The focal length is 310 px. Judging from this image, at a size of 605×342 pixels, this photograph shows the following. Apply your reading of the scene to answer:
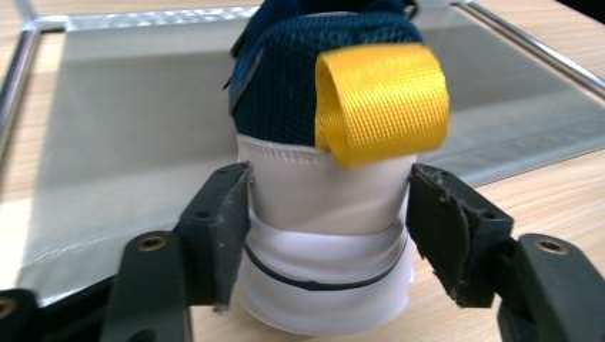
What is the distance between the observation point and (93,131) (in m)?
0.20

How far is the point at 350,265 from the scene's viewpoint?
9.5 centimetres

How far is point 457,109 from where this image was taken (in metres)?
0.25

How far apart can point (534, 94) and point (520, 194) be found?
133 millimetres

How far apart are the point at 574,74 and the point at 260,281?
1.240ft

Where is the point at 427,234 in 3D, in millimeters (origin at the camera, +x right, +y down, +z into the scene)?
(36, 18, 90)

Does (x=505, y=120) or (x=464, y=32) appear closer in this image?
(x=505, y=120)

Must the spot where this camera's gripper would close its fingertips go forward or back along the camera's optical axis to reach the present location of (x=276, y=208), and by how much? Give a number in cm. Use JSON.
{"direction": "back", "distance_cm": 1.8}

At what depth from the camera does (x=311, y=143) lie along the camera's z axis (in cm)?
8.5

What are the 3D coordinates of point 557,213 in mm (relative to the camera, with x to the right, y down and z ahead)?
(163, 27, 196)

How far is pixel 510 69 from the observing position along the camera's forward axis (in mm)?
306

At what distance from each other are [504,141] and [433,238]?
0.620 feet

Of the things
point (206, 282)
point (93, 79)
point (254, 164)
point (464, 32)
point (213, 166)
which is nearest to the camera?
point (206, 282)

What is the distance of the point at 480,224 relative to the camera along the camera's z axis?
69 mm

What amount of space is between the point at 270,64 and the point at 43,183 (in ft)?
0.54

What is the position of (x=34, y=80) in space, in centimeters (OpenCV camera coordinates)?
(-19.6, -6.7, 22.5)

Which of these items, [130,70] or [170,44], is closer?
[130,70]

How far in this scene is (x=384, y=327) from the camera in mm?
143

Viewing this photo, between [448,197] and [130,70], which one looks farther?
[130,70]

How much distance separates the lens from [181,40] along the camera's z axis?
0.28 m

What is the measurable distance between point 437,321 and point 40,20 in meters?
0.38

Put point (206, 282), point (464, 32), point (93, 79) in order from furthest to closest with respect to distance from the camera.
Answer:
point (464, 32) > point (93, 79) > point (206, 282)

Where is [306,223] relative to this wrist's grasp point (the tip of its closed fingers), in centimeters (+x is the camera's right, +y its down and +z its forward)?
(-0.9, 0.8, -1.9)

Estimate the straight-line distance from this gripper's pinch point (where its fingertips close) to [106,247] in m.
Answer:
0.11

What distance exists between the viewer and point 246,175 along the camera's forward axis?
94 mm

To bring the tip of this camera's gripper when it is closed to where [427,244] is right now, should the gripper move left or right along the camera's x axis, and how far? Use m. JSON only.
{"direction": "right", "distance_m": 0.027}

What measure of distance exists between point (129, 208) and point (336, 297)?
4.83 inches
